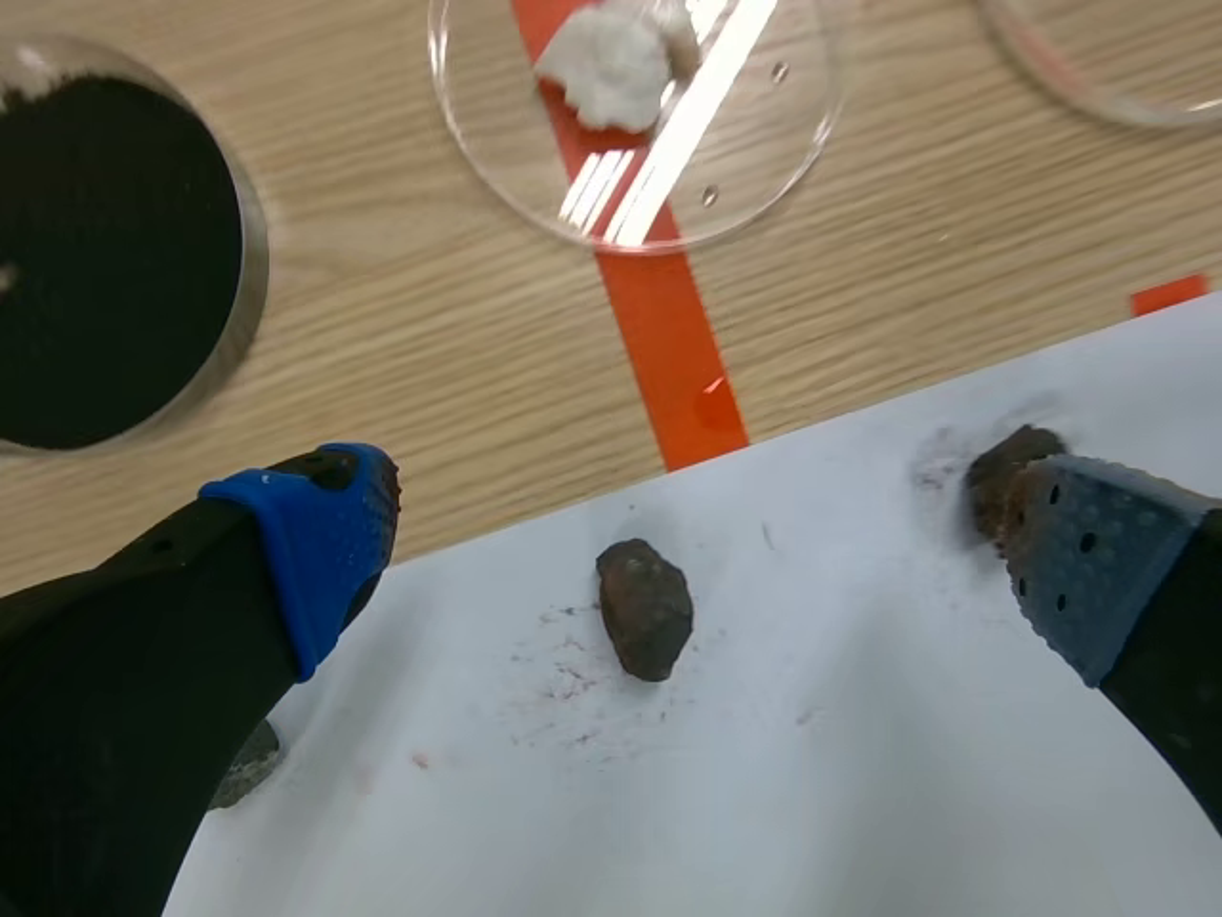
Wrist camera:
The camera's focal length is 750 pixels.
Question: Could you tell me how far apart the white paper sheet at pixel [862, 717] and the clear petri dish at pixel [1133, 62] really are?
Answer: 166 mm

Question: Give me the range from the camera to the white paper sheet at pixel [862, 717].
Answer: 172 mm

